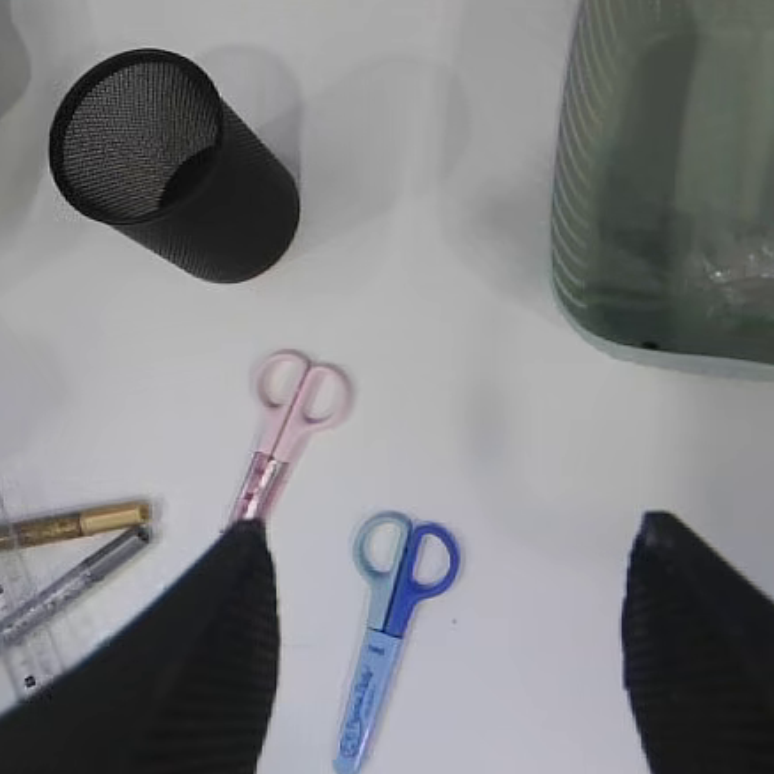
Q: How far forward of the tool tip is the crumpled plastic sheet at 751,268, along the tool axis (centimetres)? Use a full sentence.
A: Along where the gripper points, the separation between its tips and the crumpled plastic sheet at 751,268 is 26.2 centimetres.
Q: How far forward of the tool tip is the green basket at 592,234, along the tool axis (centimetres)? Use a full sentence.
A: Along where the gripper points, the separation between its tips and the green basket at 592,234 is 32.5 centimetres.
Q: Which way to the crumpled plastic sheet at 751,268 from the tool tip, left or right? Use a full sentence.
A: With the gripper as reference, the crumpled plastic sheet at 751,268 sits to the right.
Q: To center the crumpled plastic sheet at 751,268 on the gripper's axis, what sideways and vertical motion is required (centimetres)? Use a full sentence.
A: The in-plane displacement from the gripper axis to the crumpled plastic sheet at 751,268 amounts to 14.0 centimetres right and 5.0 centimetres down.
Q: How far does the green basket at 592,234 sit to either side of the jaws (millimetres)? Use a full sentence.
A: To line the gripper up with the green basket at 592,234, it needs to move 81 millimetres right.
